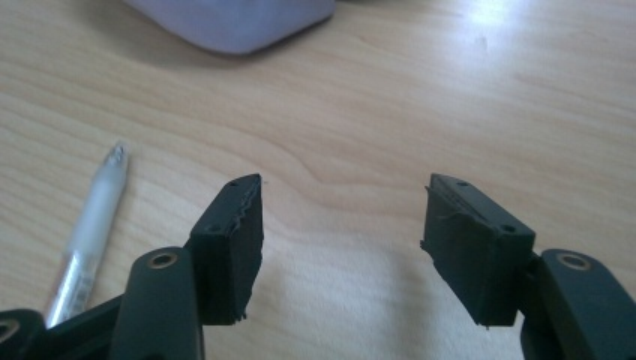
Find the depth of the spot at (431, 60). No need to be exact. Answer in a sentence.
The estimated depth of the spot at (431, 60) from the camera is 188 millimeters.

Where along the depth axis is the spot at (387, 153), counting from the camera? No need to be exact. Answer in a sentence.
In this image, the depth of the spot at (387, 153) is roughly 148 millimeters.

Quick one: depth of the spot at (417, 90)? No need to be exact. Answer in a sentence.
From the lens, the spot at (417, 90) is about 173 millimeters away.

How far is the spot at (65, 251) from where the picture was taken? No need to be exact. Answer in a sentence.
The spot at (65, 251) has a depth from the camera of 113 millimeters.

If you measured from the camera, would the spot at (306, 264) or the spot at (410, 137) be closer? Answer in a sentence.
Between the spot at (306, 264) and the spot at (410, 137), the one closer to the camera is the spot at (306, 264).

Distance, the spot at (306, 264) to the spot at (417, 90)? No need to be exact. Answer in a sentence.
The distance of the spot at (306, 264) from the spot at (417, 90) is about 111 millimeters.

